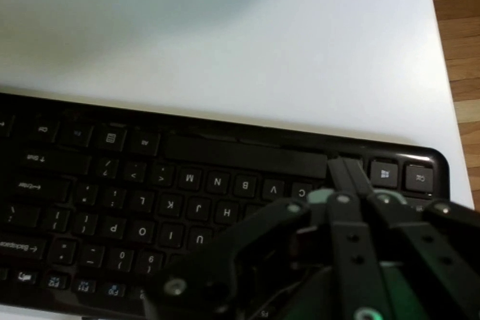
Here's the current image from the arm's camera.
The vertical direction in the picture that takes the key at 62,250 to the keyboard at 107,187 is up.
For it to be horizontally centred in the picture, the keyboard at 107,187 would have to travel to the right.
